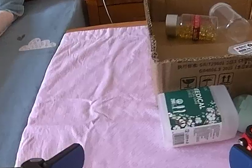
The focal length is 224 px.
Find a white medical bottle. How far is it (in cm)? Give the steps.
Pixel: (197, 115)
Edges: (160, 121), (236, 109)
Size in the image = √((236 − 160)² + (121 − 109)²) = 77 px
Real size ≈ 8.3 cm
Distance from the camera = focal length × real size / size in the image = 224 × 8.3 / 77 = 24.1 cm
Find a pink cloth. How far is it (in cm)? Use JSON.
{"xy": [99, 101], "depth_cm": 30.7}
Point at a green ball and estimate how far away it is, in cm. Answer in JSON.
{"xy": [249, 112], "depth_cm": 25.8}
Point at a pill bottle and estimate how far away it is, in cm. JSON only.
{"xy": [192, 28], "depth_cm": 37.1}
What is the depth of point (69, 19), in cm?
74.3
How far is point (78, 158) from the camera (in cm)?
12.3
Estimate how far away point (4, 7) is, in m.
0.715
